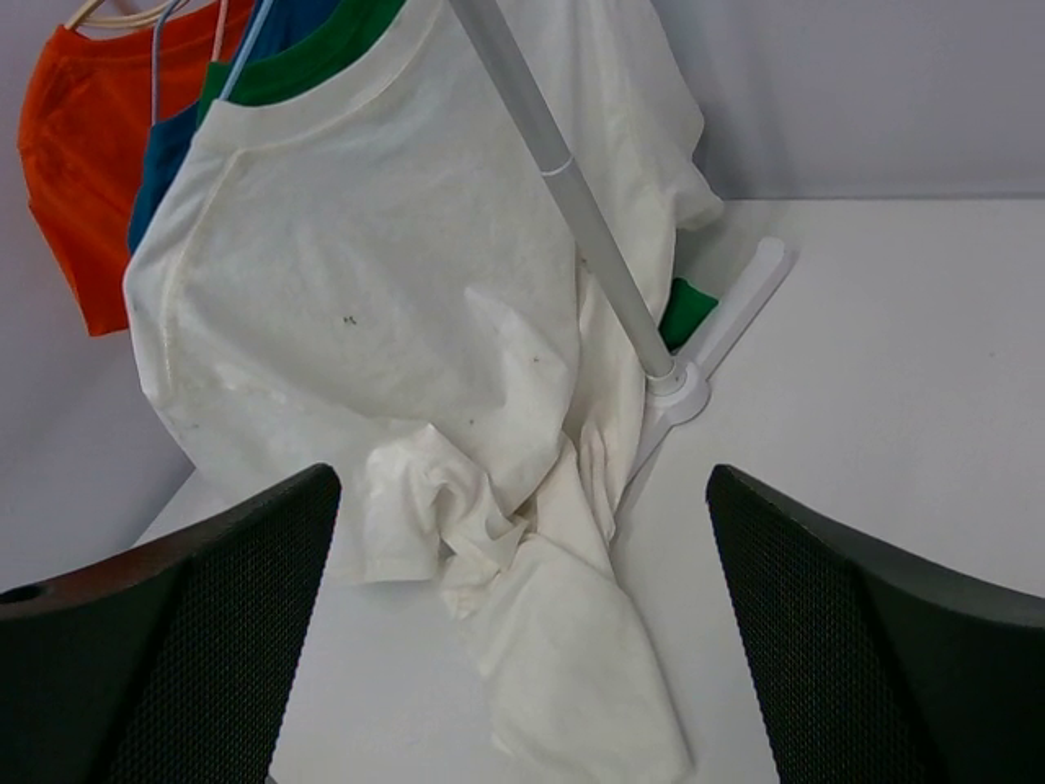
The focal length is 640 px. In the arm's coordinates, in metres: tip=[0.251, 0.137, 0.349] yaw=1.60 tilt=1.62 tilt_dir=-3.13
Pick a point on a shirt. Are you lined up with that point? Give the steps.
Shirt: at (394, 311)
Where the gripper would land if lowered straight down: (772, 771)
Error right in the image ≈ -0.158 m
Error up in the image ≈ 0.257 m
Image right, in the arm's axes = (cos(yaw), sin(yaw)) = (cos(1.60), sin(1.60)) = (-0.029, 1.000)
Image up, in the arm's axes = (-sin(yaw), cos(yaw)) = (-1.000, -0.029)
Move = error right × image right + error up × image up = -0.158 × (-0.029, 1.000) + 0.257 × (-1.000, -0.029) = (-0.252, -0.165) m
Goal = tip + move = (0.251, 0.137) + (-0.252, -0.165) = (-0.001, -0.028) m
Length of the move = √((-0.252)² + (-0.165)²) = 0.301 m
Lined up (within 0.02 m)? 0.301 ≥ 0.02, so no
